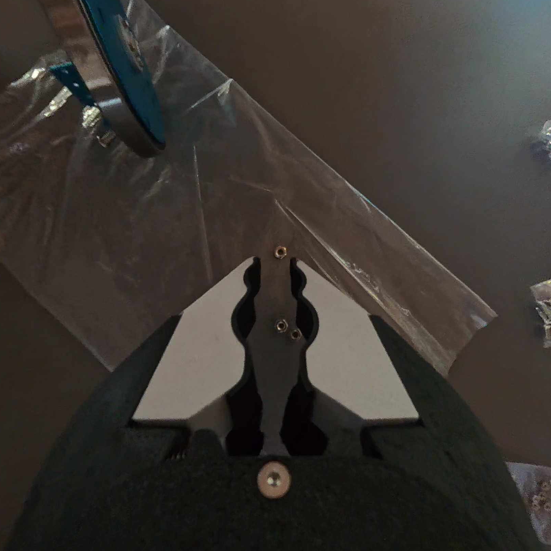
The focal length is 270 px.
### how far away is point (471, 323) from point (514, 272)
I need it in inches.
It's about 1.7 in.

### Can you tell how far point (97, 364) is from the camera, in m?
Roughly 0.155 m.

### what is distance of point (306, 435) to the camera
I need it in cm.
Close to 15.0 cm.

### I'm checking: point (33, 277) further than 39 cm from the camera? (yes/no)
No

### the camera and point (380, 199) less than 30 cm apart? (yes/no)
Yes

